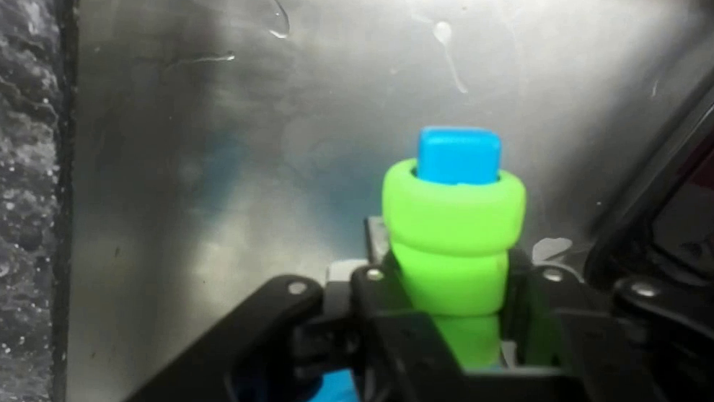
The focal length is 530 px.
**Question:** Please report the distance between the lens and the spot at [232, 339]. Measure in m.
**Answer:** About 0.101m

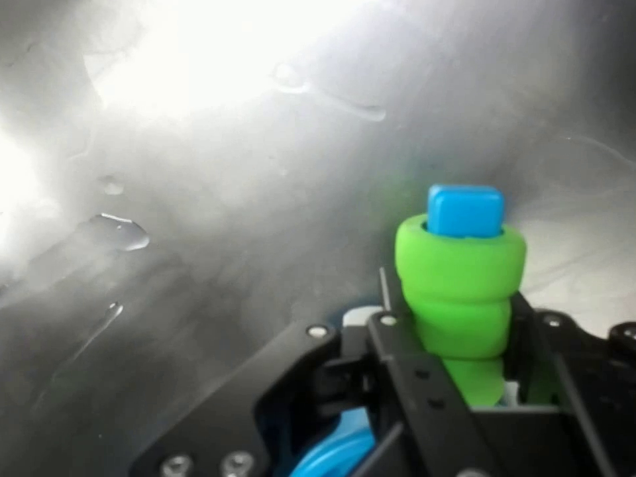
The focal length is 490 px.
**Question:** Please report the distance between the lens and the spot at [264, 356]. Measure in m.
**Answer:** About 0.111m

